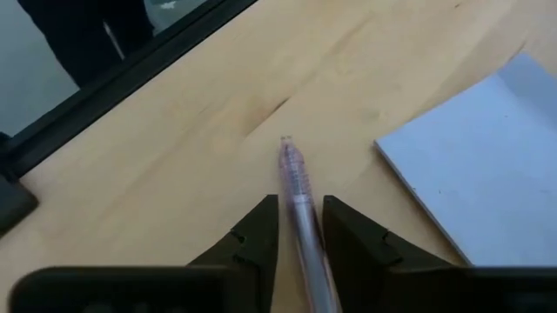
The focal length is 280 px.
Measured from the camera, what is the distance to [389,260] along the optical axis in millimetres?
60

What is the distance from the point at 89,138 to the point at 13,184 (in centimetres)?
3.0

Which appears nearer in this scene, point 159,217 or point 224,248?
point 224,248

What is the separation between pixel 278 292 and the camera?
90 millimetres

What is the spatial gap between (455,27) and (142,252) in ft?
0.536

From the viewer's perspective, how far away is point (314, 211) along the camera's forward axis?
0.098 m

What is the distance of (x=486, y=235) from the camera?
0.092 metres

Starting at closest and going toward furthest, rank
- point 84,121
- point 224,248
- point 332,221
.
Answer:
point 224,248 → point 332,221 → point 84,121

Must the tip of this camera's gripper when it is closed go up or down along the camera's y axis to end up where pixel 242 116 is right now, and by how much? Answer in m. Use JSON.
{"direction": "up", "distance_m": 0.035}

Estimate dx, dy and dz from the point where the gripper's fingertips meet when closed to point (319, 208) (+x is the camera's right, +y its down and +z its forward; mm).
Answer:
(5, -1, -11)

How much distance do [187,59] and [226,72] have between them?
0.020m

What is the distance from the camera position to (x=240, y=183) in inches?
3.98

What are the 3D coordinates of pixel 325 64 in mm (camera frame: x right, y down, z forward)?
(22, -41, 125)

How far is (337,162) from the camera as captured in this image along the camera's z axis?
0.346 ft

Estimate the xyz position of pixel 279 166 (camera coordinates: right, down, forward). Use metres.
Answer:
(0.002, 0.003, 0.103)

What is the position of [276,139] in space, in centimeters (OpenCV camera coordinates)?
(0.0, -0.7, 10.7)

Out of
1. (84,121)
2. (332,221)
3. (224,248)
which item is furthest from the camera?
(84,121)

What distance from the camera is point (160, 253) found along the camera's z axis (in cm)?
9.7

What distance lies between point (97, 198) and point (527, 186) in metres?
0.155

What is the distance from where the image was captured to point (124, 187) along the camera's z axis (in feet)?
0.345

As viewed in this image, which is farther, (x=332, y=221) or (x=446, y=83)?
(x=446, y=83)

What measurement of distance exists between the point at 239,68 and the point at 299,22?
3.8 cm

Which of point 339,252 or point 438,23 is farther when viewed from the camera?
point 438,23

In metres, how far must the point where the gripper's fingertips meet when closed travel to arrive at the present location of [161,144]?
0.060

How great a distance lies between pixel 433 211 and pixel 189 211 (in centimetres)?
8.5

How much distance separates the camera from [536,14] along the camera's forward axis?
13.0cm

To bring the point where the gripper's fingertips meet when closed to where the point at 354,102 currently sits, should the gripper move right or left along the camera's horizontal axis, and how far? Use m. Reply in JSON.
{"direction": "right", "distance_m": 0.023}
